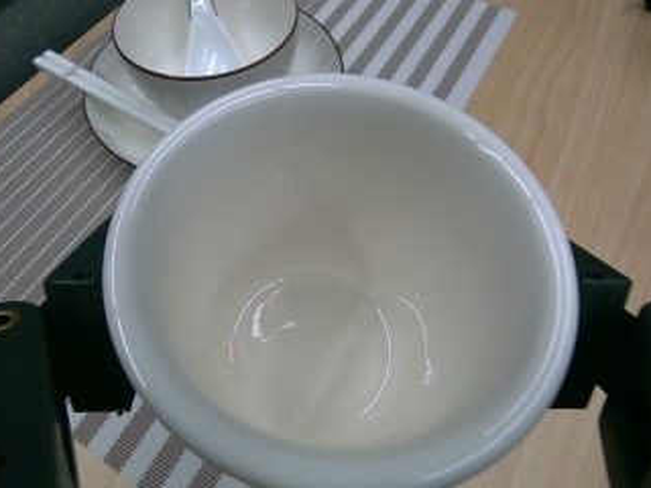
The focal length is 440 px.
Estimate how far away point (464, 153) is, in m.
0.082
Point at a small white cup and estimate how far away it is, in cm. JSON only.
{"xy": [340, 283], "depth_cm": 10.5}
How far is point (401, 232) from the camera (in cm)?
9.7
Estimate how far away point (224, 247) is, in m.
0.096
